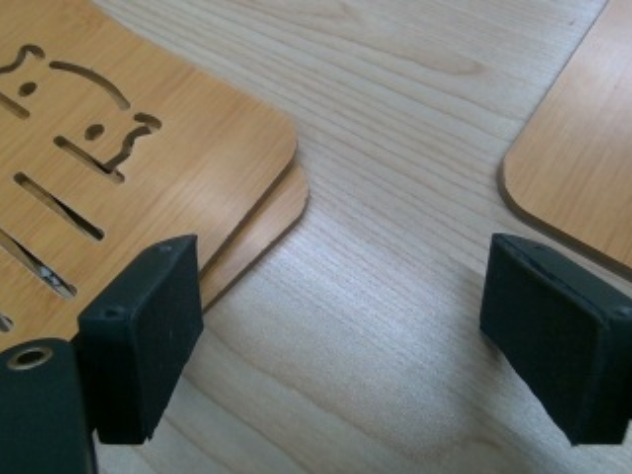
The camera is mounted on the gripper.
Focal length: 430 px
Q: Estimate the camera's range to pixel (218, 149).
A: 119 mm.
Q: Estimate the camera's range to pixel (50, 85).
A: 132 mm.
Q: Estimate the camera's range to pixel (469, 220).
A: 116 mm.
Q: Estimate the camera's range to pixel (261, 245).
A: 114 mm.
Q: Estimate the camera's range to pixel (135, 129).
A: 123 mm.
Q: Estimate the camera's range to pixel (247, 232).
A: 115 mm.
